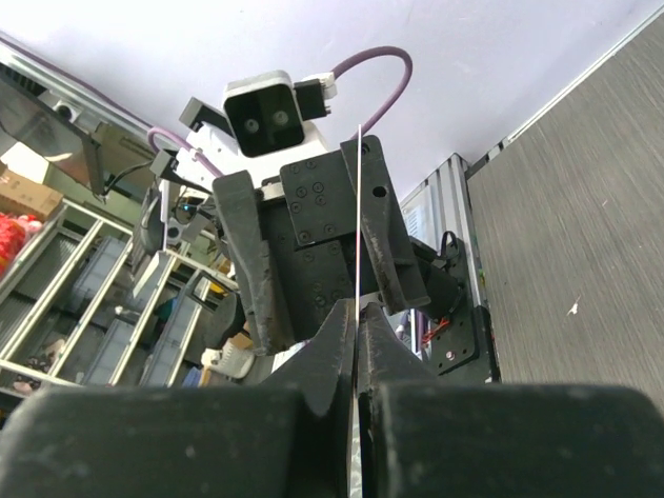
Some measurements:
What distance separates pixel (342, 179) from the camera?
25.8 cm
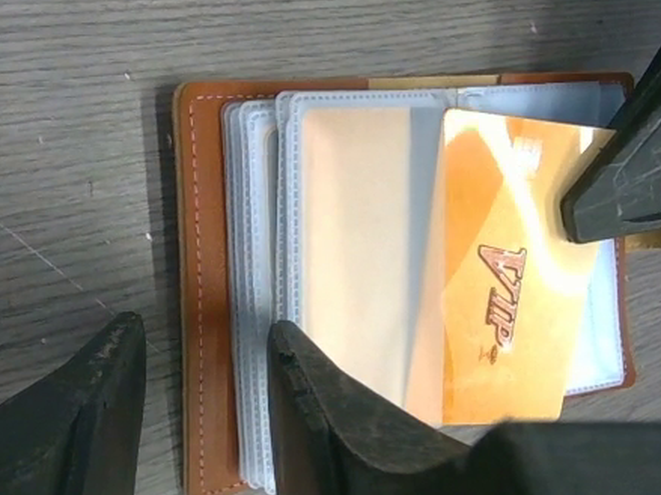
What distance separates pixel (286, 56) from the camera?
16.0 cm
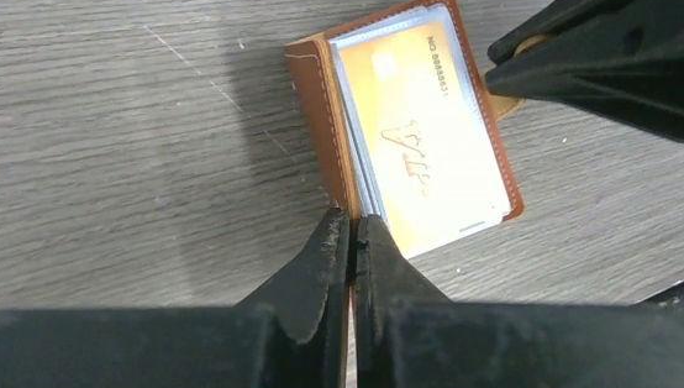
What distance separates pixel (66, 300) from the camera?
18.8 cm
